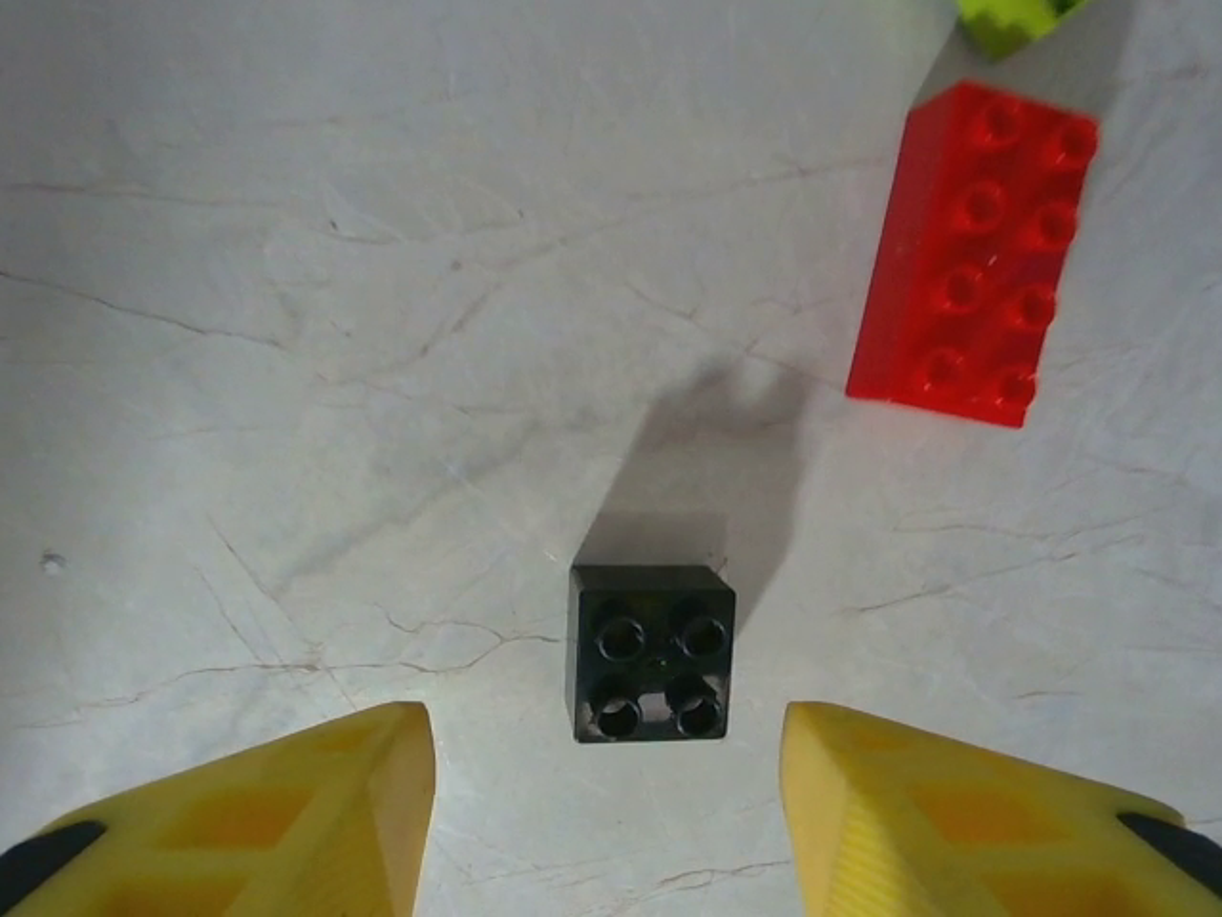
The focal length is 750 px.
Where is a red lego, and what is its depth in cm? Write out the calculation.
Position in the image: (990, 172)
Edges: (939, 410), (1011, 94)
Size in the image = sqrt((1011 - 939)**2 + (410 - 94)**2) = 324 px
Real size ~ 6.1 cm
Depth = focal length * real size / size in the image = 750 * 6.1 / 324 = 14.1 cm
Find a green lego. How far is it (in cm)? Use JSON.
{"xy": [990, 33], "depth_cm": 15.3}
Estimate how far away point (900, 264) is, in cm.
15.3
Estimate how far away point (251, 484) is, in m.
0.15
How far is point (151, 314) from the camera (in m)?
0.14
